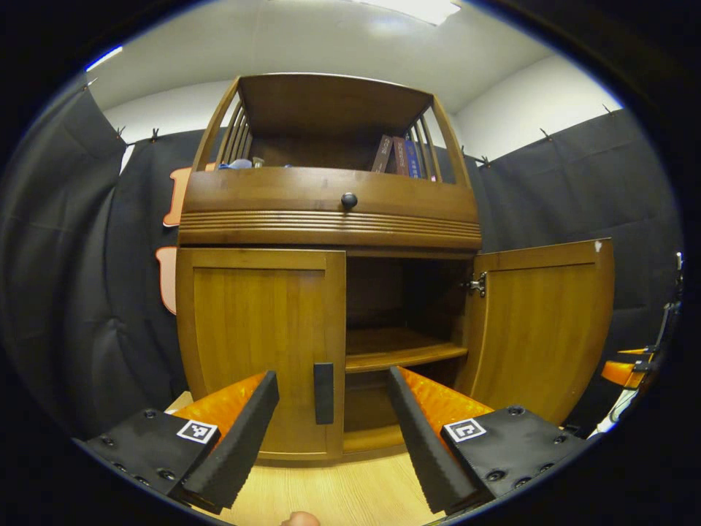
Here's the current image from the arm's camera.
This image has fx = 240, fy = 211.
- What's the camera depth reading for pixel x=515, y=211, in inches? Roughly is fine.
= 37
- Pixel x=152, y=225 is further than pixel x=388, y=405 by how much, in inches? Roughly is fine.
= 4
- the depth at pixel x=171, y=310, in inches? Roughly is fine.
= 28
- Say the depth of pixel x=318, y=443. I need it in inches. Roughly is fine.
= 13
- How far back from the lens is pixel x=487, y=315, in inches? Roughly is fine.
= 14
